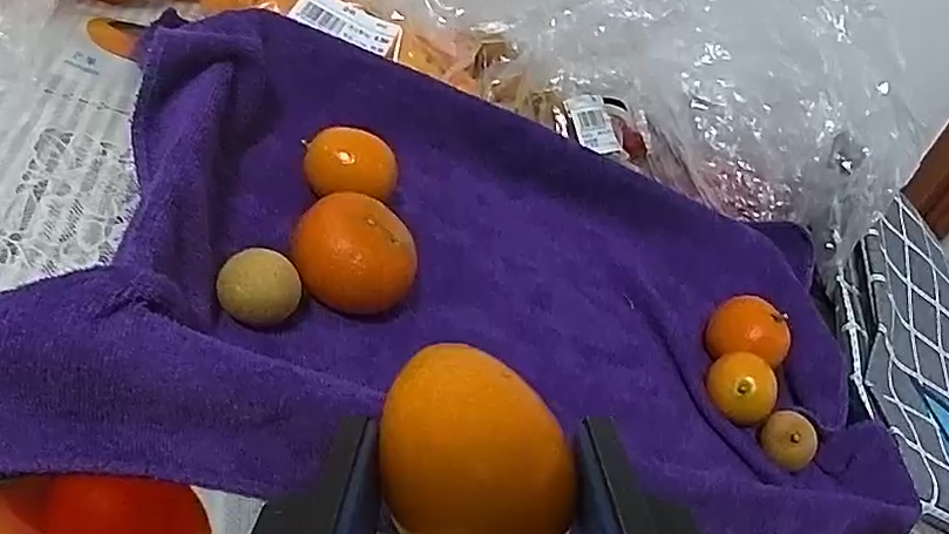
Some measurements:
(1) If the plush purple terry towel at (561, 261) stays put, which way does the yellowish fruit at (255, 288) go to reach it, right or left?
Solution: Right
(2) In this wrist-camera image, is the plush purple terry towel at (561, 261) closer to the camera than the yellowish fruit at (255, 288) or farther from it?
Solution: Farther
(3) Is the yellowish fruit at (255, 288) thinner than 1 centimeter across? Reply YES or NO.
Solution: NO
